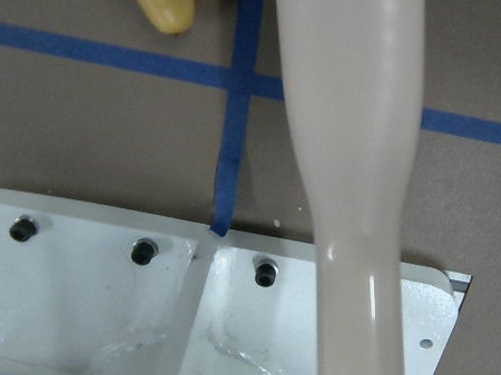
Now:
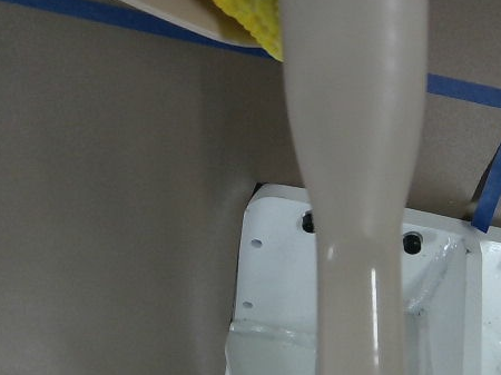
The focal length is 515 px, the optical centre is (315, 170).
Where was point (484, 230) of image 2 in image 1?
[223, 234]
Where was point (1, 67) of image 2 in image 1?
out of view
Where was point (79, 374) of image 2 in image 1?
out of view
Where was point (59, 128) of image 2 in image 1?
out of view
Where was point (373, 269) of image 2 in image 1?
moved
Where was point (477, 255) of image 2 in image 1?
[206, 262]
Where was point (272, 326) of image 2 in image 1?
[28, 364]
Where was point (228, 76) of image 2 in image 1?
out of view
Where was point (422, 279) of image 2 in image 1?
[174, 299]
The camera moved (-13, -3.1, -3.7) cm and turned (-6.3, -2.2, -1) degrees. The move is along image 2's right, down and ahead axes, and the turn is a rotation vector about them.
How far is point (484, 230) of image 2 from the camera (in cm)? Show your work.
Match in image 1: (223, 234)
Lens distortion: small
Corrected for the turn = (223, 234) rotated by (6.3, 2.2, 1) degrees = (243, 175)
Parallax in x = 243 − 484 = -241 px
Pixels from centre = 243 − 315 = -72 px
Depth = (focal length × move right − pixels from centre × move ahead) / parallax = (515 × (-13) − (-72) × (-3.7)) / (-241) = (-6695 − 266.4) / (-241) = -6961.4 / (-241) = 28.9 cm
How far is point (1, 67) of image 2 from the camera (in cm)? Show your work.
Match in image 1: out of view, so can't triangulate
Estimated depth ≈ 27.5 cm
